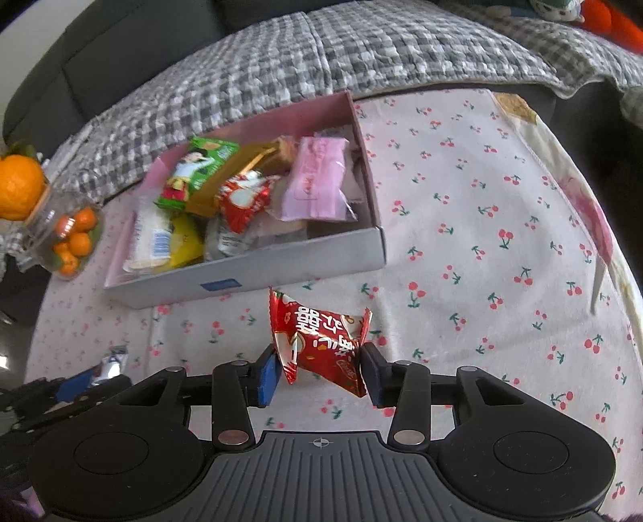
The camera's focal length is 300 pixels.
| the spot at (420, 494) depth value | 40 mm. |
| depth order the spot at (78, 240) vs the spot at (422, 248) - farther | The spot at (78, 240). |
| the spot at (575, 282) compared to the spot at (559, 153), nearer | The spot at (575, 282). |
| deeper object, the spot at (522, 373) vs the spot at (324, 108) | The spot at (324, 108). |
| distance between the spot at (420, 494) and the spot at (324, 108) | 329 mm. |
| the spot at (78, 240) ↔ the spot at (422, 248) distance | 449 mm. |
